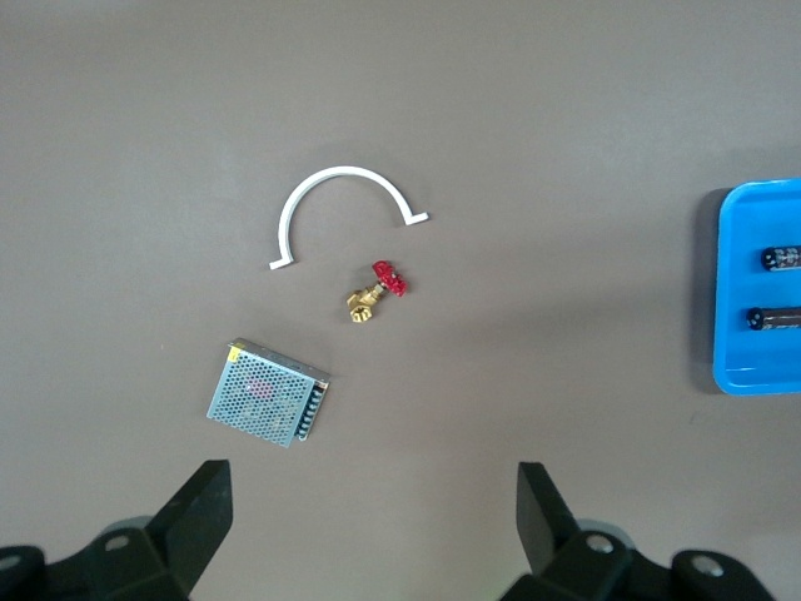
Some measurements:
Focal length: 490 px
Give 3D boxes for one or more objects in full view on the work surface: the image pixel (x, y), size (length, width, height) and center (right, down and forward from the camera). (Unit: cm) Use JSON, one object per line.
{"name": "white curved handle", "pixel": [307, 184], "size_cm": [19.8, 9.3, 2.1], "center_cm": [-7.6, -11.2, 58.9]}
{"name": "brass valve", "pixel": [361, 303], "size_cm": [7.7, 4.4, 4.4], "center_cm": [-3.3, -1.0, 59.2]}
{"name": "metal power supply", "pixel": [264, 393], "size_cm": [12.6, 11.1, 3.6], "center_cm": [-16.5, 11.8, 61.6]}

